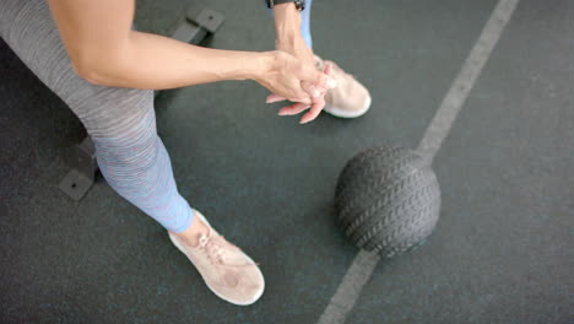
Which is closer to the camera if you compare the medicine ball at (386, 200) and the point at (413, 15)?
=> medicine ball at (386, 200)
what is distance of the point at (214, 262) to the camera
Measure in cm. Digits only.
=> 132
From where this photo was taken, how far away is the point at (144, 184) (cm)? Digits only.
=> 102
Depth reading at the point at (463, 48) (cm)? Digits only.
=> 165
What's the 3D distance the point at (214, 262) to the medicine ball at (386, 200) (cm)? Digits only.
=> 44
